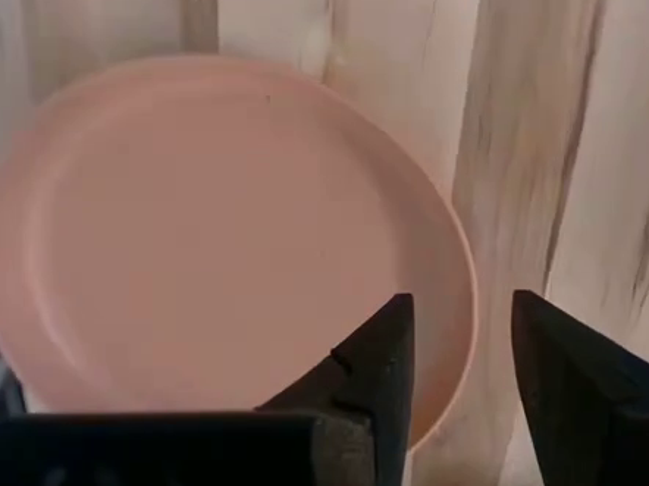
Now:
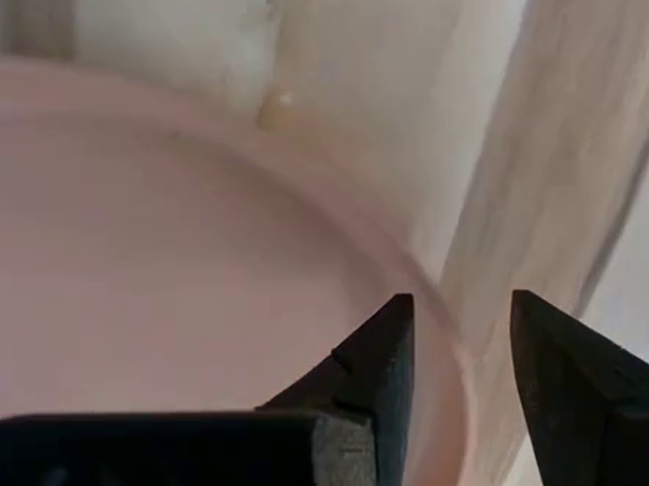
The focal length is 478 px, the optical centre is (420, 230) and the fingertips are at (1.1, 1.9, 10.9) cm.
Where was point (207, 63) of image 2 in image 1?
[291, 44]
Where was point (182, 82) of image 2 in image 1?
[277, 58]
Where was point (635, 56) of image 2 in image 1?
out of view
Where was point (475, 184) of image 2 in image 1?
[467, 106]
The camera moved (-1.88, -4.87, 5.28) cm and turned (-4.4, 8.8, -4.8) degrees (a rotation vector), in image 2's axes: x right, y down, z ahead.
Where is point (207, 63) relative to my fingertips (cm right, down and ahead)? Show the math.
In image 1: (291, 44)
Lens distortion: small
Corrected for the turn = (291, 44) rotated by (4.4, -8.8, 4.8) degrees = (221, -26)
Shift in y = -26 - 63 = -89 px
Pixels from centre = -26 - 230 = -256 px
Depth = (focal length * move down - pixels from centre * move ahead) / shift = (478 * (-4.87) - (-256) * 5.28) / (-89) = (-2327.86 - (-1351.68)) / (-89) = -976.18 / (-89) = 11.0 cm
Right of the camera = (x - centre x) * depth / focal length = (207 - 420) * 11.0 / 478 = -4.9 cm
Down from the camera = (y - centre y) * depth / focal length = (63 - 230) * 11.0 / 478 = -3.8 cm
From the fingertips = (right, down, depth) - fingertips = (-4.9, -3.8, 11.0) - (1.1, 1.9, 10.9) = (-6.0, -5.7, 0.1) cm
Between the fingers? no
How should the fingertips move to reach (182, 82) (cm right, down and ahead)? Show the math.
In image 1: (277, 58)
Lens distortion: small
Corrected for the turn = (277, 58) rotated by (4.4, -8.8, 4.8) degrees = (204, -12)
Shift in y = -12 - 82 = -94 px
Pixels from centre = -12 - 230 = -242 px
Depth = (focal length * move down - pixels from centre * move ahead) / shift = (478 * (-4.87) - (-242) * 5.28) / (-94) = (-2327.86 - (-1277.76)) / (-94) = -1050.1 / (-94) = 11.2 cm
Right of the camera = (x - centre x) * depth / focal length = (182 - 420) * 11.2 / 478 = -5.6 cm
Down from the camera = (y - centre y) * depth / focal length = (82 - 230) * 11.2 / 478 = -3.5 cm
From the fingertips = (right, down, depth) - fingertips = (-5.6, -3.5, 11.2) - (1.1, 1.9, 10.9) = (-6.7, -5.4, 0.3) cm
Between the fingers? no
